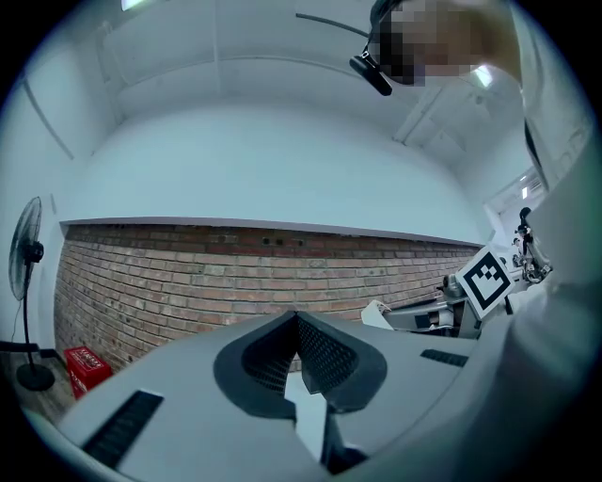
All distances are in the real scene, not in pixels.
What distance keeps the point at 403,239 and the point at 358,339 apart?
50.83 inches

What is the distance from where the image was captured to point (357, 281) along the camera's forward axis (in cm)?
83.1

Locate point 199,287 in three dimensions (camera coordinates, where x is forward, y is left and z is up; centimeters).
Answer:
(64.4, 54.1, -25.1)

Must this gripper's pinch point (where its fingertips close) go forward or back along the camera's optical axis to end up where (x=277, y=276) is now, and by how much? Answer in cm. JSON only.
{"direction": "forward", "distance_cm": 64.0}

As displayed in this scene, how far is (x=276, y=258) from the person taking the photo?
785 mm

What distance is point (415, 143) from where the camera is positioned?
68.87 inches

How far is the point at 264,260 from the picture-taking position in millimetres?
768

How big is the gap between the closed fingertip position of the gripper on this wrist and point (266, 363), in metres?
0.055

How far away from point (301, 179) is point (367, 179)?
1.784 ft

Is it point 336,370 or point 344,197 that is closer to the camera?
point 336,370

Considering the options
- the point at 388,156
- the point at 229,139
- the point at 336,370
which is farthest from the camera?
the point at 388,156

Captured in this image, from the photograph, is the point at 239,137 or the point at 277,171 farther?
the point at 239,137

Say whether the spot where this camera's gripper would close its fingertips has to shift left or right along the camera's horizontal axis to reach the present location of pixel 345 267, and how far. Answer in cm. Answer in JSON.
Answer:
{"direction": "right", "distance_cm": 26.9}

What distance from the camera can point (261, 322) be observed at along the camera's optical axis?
0.088 metres

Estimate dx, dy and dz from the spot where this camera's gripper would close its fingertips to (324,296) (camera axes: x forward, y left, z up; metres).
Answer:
(0.649, -0.126, -0.258)

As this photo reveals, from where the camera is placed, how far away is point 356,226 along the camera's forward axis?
2.625 feet

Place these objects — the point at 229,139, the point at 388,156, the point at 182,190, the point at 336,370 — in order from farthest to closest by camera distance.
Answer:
1. the point at 388,156
2. the point at 229,139
3. the point at 182,190
4. the point at 336,370

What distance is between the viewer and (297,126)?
3.592 feet

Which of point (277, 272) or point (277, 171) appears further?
point (277, 171)

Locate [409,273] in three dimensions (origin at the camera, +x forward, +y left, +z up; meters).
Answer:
(0.942, -0.854, -0.258)

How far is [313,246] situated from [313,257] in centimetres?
7.1

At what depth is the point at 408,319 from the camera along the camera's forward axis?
0.162 m

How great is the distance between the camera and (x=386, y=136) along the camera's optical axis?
1.479m

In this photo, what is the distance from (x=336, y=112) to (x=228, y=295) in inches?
87.47

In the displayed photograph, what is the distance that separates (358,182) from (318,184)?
342 mm

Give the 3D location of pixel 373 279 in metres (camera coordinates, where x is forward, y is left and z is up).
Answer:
(0.860, -0.482, -0.254)

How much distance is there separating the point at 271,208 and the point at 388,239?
2.946ft
